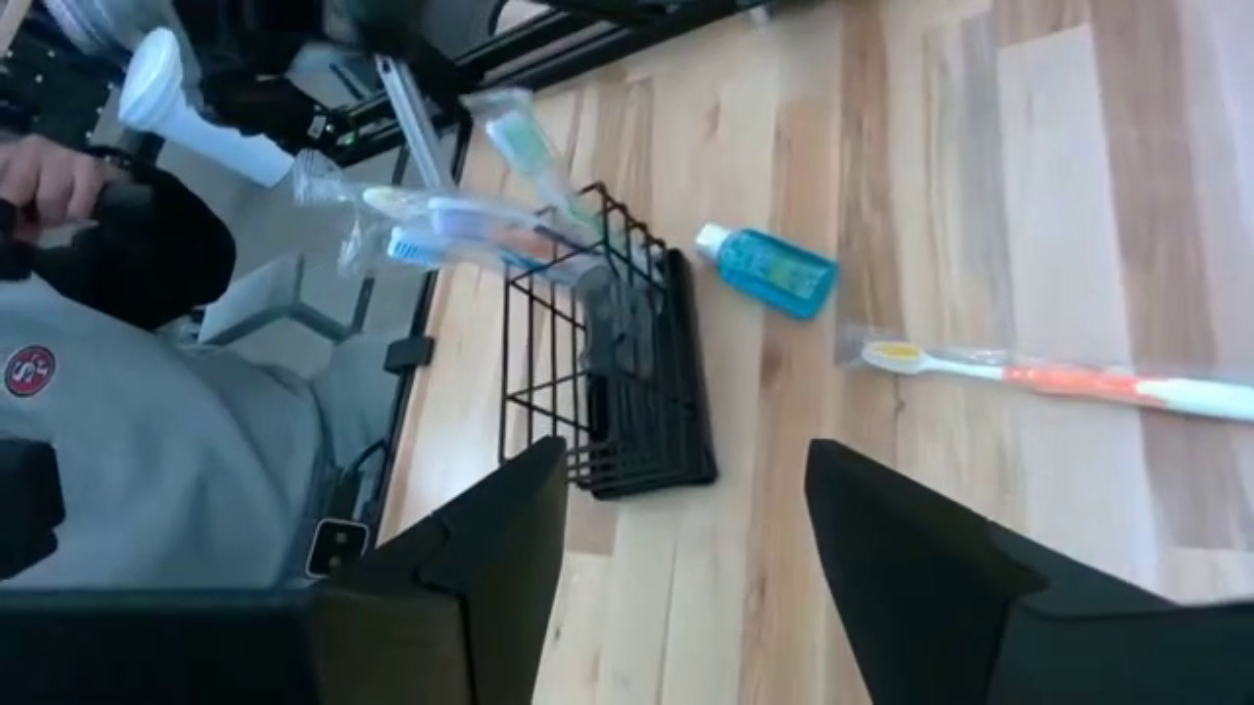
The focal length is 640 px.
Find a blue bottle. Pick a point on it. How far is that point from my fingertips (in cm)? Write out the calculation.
Where the fingertips would meet: pixel (690, 463), depth ≈ 10.9 cm
Blue bottle: pixel (786, 275), depth ≈ 36.4 cm
Forward = object depth - fingertip depth = 36.4 - 10.9 = 25.5 cm
Right of the fingertips ≈ 8.0 cm
Down from the fingertips ≈ -6.5 cm
Total distance = √(forward² + right² + down²) = √(25.5² + 8.0² + (-6.5)²) = 27.5 cm
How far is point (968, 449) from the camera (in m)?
0.301
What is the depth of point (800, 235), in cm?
38.9
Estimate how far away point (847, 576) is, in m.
0.088
